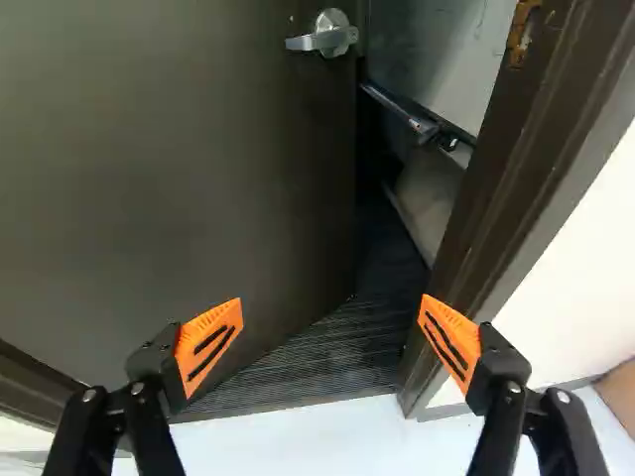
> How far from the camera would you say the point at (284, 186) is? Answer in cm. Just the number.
64.2
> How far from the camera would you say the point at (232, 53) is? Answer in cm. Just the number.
42.5
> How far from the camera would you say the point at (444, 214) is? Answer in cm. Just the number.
119.3
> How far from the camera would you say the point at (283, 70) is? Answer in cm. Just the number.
49.3
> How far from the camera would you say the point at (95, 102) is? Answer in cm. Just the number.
34.8
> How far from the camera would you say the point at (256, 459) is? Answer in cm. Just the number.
76.1
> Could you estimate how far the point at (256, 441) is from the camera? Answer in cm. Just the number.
79.5
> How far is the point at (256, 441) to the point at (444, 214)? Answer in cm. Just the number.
124.2
